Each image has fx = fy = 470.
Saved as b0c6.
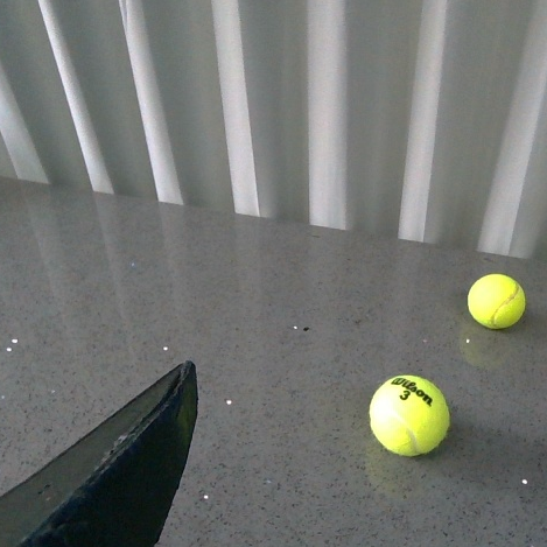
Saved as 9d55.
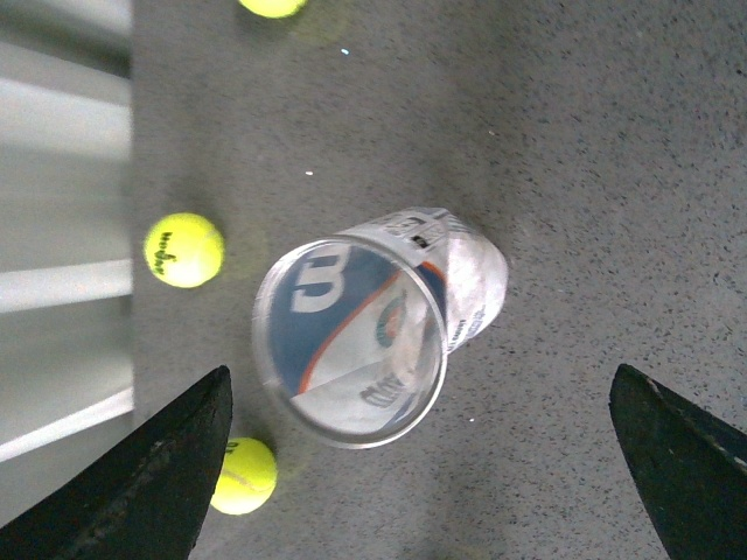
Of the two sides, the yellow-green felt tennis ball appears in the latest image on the left.
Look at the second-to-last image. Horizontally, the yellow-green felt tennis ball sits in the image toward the right.
